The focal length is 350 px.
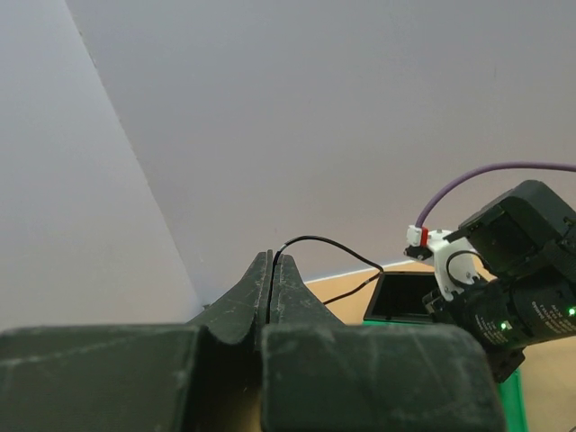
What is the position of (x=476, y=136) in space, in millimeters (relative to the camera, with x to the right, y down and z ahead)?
(325, -148, 611)

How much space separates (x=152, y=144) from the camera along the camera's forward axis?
0.647 meters

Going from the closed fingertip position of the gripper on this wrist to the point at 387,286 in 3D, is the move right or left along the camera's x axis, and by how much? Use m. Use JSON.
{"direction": "right", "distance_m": 0.157}

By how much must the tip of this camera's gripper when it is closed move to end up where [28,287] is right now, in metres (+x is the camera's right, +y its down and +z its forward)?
(-0.287, 0.058, 0.240)

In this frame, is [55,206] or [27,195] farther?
[55,206]

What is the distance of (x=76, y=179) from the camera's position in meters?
0.500

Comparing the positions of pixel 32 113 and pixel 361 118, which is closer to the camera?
pixel 32 113

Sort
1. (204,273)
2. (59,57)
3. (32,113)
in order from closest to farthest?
1. (32,113)
2. (59,57)
3. (204,273)

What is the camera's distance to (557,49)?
0.548 metres

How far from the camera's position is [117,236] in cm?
55.5

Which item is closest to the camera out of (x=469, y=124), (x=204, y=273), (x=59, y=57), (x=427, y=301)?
(x=427, y=301)

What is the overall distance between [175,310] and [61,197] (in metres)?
0.297

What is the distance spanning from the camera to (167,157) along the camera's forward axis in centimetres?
65.5

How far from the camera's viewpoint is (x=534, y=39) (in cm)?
54.5

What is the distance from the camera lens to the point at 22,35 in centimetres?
46.7

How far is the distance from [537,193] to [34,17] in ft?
2.144

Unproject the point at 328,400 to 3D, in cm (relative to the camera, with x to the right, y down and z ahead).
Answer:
(0.3, 1.5, 3.0)

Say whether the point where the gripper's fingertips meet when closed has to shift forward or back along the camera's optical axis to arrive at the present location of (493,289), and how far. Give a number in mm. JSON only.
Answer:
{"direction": "forward", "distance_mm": 159}

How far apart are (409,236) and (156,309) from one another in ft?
1.480

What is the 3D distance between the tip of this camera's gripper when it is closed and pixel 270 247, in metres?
0.577

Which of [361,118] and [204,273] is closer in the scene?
[361,118]

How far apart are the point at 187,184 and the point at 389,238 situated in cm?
40.9

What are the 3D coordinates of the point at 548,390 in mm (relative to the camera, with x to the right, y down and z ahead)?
(290, 190, 392)

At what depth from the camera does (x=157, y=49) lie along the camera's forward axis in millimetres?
583

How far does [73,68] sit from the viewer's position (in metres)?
0.547

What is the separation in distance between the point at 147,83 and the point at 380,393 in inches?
26.69

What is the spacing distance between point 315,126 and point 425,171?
217mm
